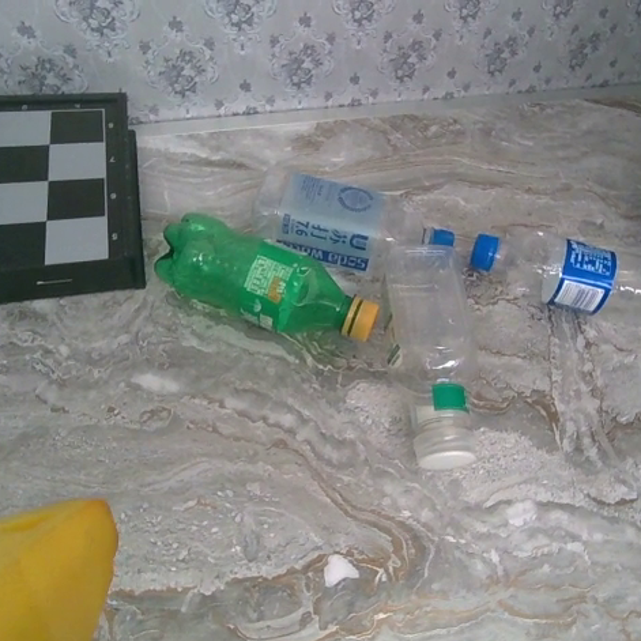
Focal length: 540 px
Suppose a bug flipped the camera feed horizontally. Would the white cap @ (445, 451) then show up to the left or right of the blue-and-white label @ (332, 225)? left
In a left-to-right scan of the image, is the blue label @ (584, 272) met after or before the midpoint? after
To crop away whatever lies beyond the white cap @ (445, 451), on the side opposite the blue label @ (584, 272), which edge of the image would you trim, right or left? left
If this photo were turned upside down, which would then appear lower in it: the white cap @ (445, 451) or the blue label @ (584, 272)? the blue label
